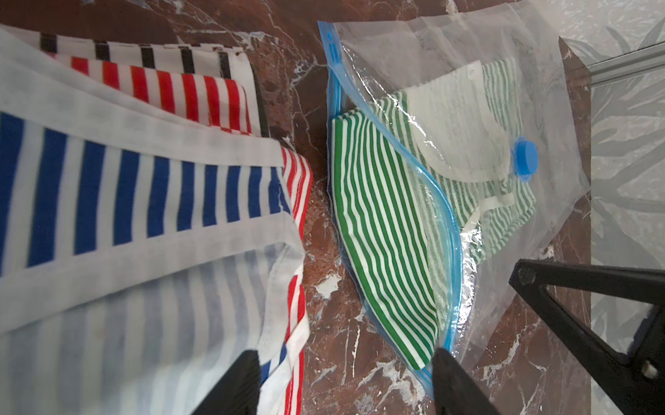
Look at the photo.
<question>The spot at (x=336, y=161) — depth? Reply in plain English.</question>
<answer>Depth: 21.2 cm.</answer>
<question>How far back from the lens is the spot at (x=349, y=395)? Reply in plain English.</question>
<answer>It's 23.0 cm away.</answer>
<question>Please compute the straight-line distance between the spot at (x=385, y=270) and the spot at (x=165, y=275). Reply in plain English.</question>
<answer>Estimated: 16.3 cm.</answer>
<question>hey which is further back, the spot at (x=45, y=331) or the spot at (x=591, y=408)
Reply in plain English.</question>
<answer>Looks like the spot at (x=591, y=408).</answer>
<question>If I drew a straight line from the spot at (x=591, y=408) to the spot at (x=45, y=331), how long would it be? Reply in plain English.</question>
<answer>My estimate is 75.7 cm.</answer>
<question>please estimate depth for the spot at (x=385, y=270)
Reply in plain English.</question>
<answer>Maybe 23.4 cm.</answer>
